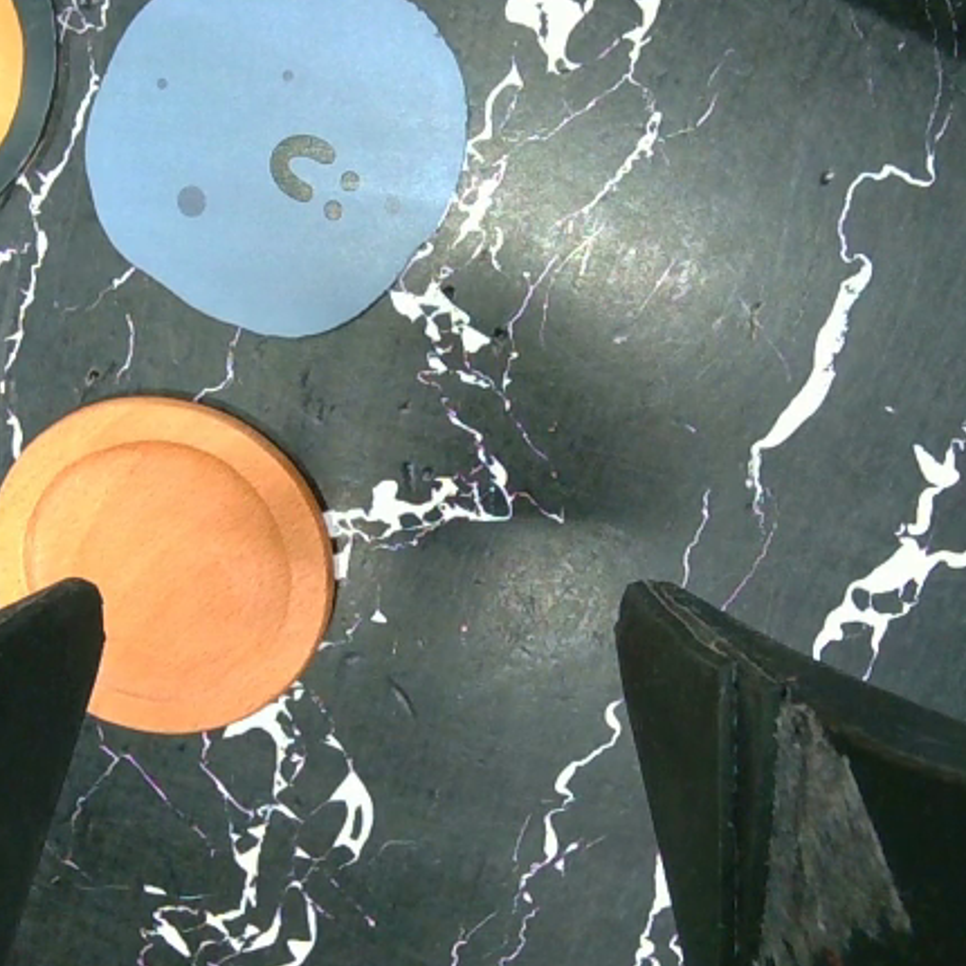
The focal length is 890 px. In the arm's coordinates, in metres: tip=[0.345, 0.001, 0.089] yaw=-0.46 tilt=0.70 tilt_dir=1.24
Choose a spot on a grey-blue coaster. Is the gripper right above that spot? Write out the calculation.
Grey-blue coaster: at (281, 115)
Spot straight below the gripper: (398, 506)
Offset right in the image ≈ -0.028 m
Offset up in the image ≈ 0.092 m
Image right, in the arm's axes = (cos(yaw), sin(yaw)) = (cos(-0.46), sin(-0.46)) = (0.896, -0.444)
Image up, in the arm's axes = (-sin(yaw), cos(yaw)) = (0.444, 0.896)
Move = offset right * image right + offset up * image up = -0.028 * (0.896, -0.444) + 0.092 * (0.444, 0.896) = (0.016, 0.095) m
Goal = tip + move = (0.345, 0.001) + (0.016, 0.095) = (0.361, 0.096) m
Distance to move = sqrt(0.016^2 + 0.095^2) = 0.096 m
Lined up (within 0.02 m)? 0.096 >= 0.02, so no
